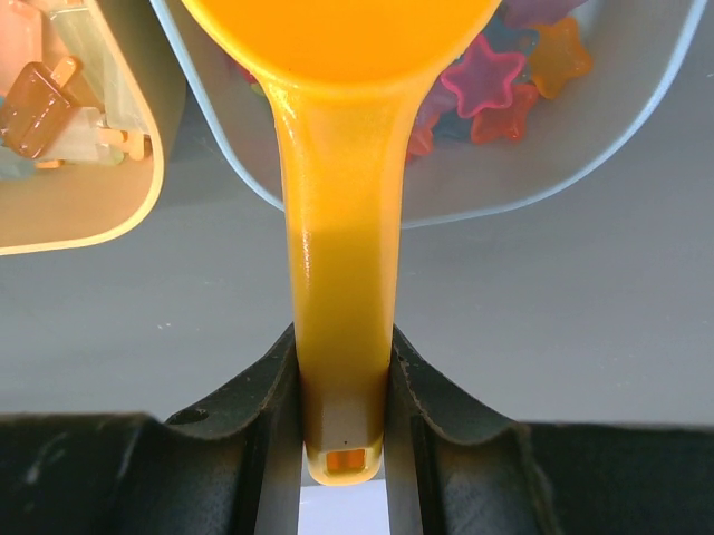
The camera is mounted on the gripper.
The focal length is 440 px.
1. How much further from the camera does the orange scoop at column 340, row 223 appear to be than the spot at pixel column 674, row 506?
About 54 mm.
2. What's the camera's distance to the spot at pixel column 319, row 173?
About 78 mm.
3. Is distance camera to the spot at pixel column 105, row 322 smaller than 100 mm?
Nope.
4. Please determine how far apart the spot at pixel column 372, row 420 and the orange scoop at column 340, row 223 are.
About 56 mm.
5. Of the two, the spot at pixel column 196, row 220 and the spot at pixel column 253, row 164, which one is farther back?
The spot at pixel column 196, row 220.
